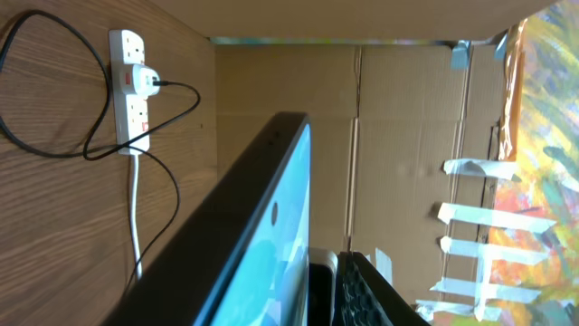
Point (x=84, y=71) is 0 mm above the work surface.
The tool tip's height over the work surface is 344 mm.
